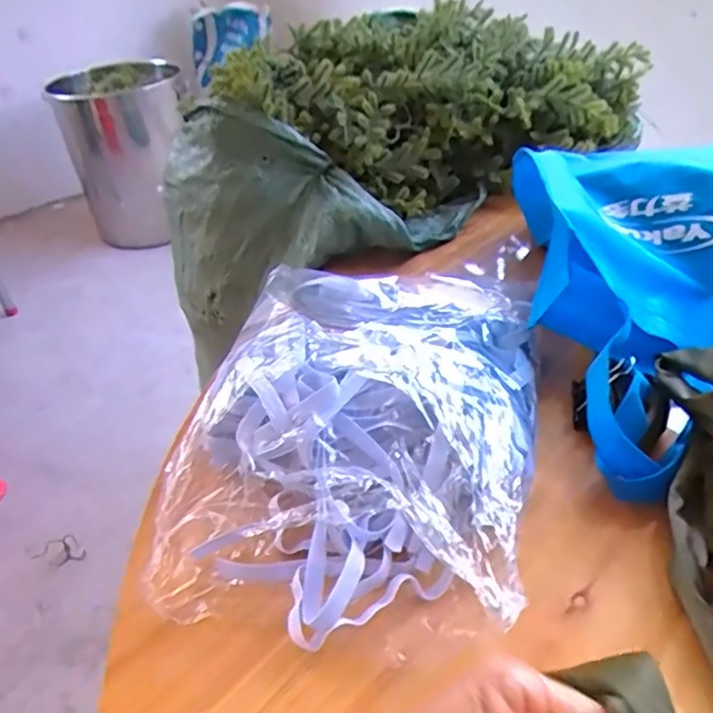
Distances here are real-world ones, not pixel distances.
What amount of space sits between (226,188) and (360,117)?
0.581 feet

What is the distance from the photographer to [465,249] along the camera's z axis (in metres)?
0.71

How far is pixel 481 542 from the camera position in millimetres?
331

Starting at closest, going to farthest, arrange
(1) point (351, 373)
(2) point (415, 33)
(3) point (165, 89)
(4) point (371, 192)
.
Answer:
(1) point (351, 373) < (4) point (371, 192) < (2) point (415, 33) < (3) point (165, 89)

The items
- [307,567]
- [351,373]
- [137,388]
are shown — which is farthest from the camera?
[137,388]

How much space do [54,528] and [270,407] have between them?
117.1 centimetres

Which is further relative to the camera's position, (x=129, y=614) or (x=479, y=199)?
(x=479, y=199)

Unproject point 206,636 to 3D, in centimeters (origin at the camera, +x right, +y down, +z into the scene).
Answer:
(-9.3, 17.4, 37.5)

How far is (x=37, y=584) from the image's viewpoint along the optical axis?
1288 mm

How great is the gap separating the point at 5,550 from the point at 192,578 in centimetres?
118.1

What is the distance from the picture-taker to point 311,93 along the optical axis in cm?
74.7

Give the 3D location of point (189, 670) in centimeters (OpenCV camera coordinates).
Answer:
(-10.0, 18.9, 36.5)

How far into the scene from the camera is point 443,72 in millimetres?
748

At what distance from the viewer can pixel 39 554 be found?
51.89 inches

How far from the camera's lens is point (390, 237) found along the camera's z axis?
676 mm

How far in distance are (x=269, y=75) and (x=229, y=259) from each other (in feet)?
0.72

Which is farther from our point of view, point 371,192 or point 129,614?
point 371,192

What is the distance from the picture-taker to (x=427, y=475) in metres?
0.40

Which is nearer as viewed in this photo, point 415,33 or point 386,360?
point 386,360

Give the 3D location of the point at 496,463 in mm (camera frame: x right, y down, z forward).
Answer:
(87, 67, 378)

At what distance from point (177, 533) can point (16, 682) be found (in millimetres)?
1036

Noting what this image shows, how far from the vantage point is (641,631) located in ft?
1.16

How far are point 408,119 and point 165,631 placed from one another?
2.073 ft
